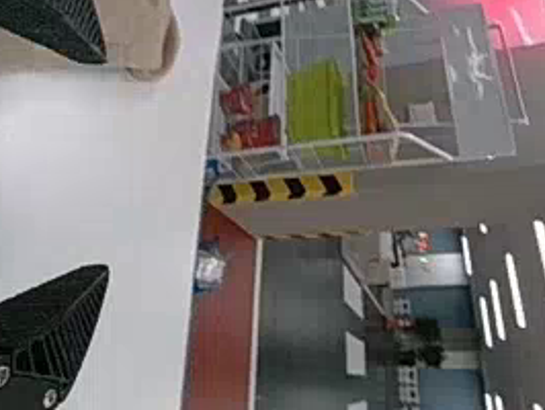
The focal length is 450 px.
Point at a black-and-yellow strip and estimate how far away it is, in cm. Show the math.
Pixel: (316, 187)
Edge pixels: (211, 195), (352, 184)
Apparent size = √((352 − 211)² + (195 − 184)²) = 141 px
True size ≈ 77.7 cm
Depth = focal length × true size ÷ apparent size = 450 × 77.7 ÷ 141 = 248.0 cm
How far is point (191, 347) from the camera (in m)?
2.157
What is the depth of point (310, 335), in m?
4.355
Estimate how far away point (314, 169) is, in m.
1.779
